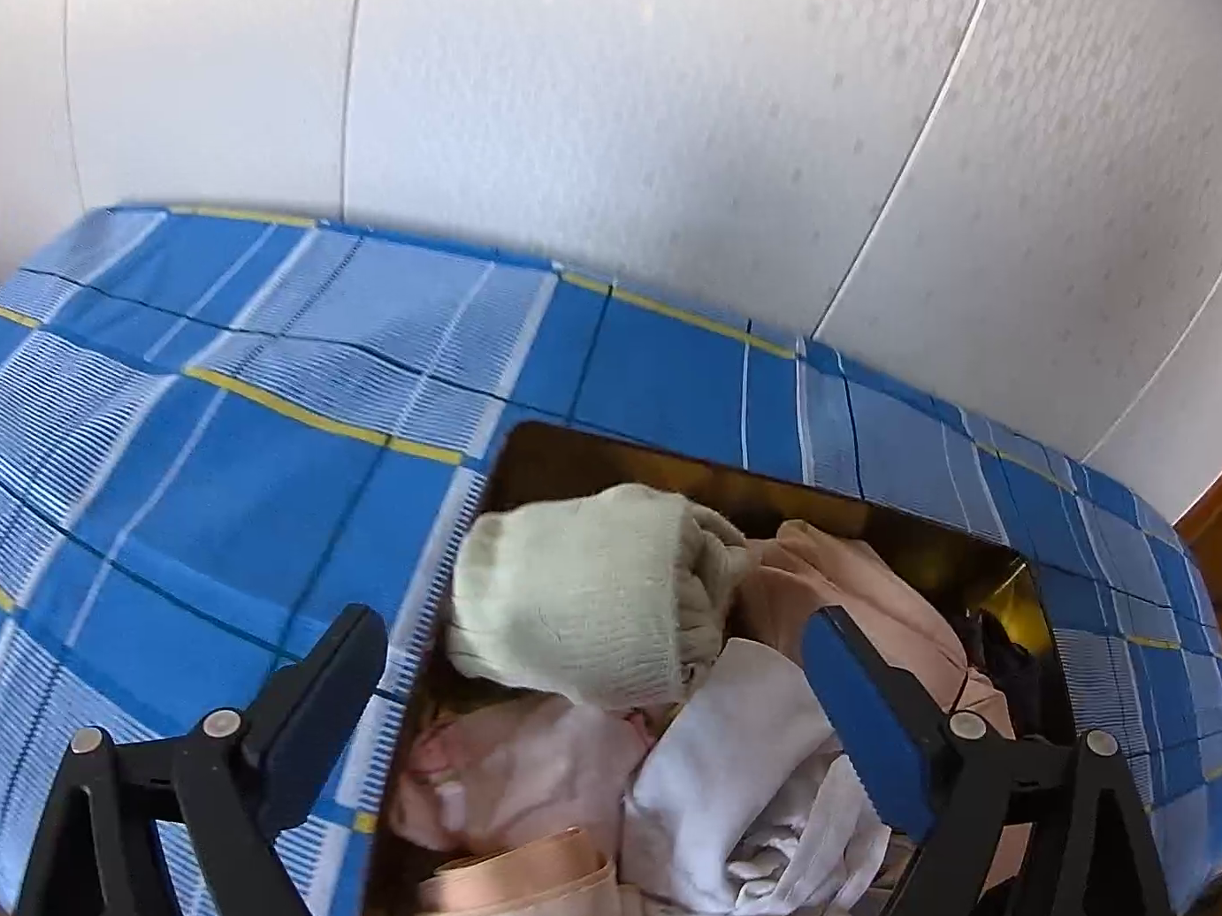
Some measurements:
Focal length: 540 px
From the camera's view, relative to the white cloth seen at (x=748, y=792), the dark open box seen at (x=562, y=456) is on the left.
If the robot picked up the blue checked cloth seen at (x=156, y=412), it would carry it to the peach garment seen at (x=863, y=589) by moving it to the right in the frame.
Considering only the image's vertical axis, the way the blue checked cloth seen at (x=156, y=412) lies from the white cloth seen at (x=748, y=792) is up.
The peach garment seen at (x=863, y=589) is the target; the vertical direction the blue checked cloth seen at (x=156, y=412) needs to travel in the image is down.
Camera depth of the pale green knit hat relative to the dark open box seen at (x=562, y=456): closer.
The answer for where the blue checked cloth seen at (x=156, y=412) is vertically in the image relative to the pale green knit hat is up.
the depth move for the pale green knit hat to reach the blue checked cloth seen at (x=156, y=412), relative to the camera, is farther
Measured against the pale green knit hat, the blue checked cloth seen at (x=156, y=412) falls to the left in the image.
